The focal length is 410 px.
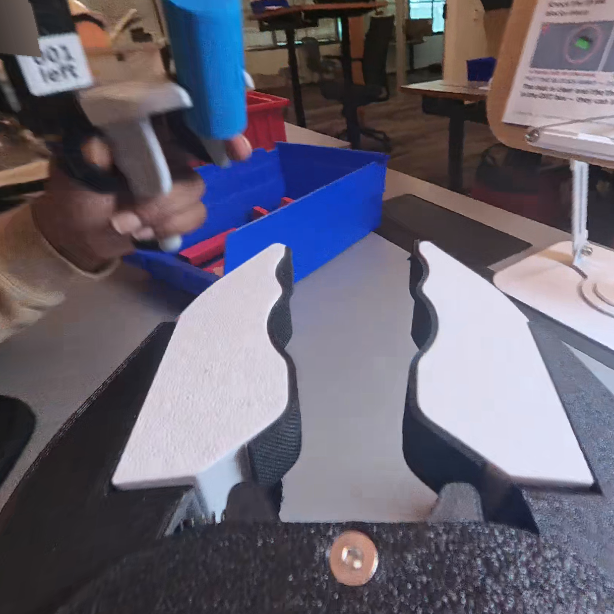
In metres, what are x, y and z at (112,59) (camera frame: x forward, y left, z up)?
(0.287, 0.133, 0.175)

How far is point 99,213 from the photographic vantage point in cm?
27.5

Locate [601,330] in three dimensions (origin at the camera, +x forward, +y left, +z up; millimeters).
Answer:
(341, -268, -19)

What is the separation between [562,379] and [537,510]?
28 millimetres

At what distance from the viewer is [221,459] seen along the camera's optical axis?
0.226 ft

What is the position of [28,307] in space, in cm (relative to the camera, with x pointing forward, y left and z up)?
(34.6, 21.3, 0.3)

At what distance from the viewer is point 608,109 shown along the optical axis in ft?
0.933

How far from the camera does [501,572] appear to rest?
0.049 m

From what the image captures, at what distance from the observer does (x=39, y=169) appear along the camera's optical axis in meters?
0.938

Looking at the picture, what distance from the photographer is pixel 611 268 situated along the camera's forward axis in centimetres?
41.0

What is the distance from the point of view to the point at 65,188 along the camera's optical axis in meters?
0.270

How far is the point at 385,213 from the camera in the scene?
61.8cm

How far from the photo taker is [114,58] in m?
0.287
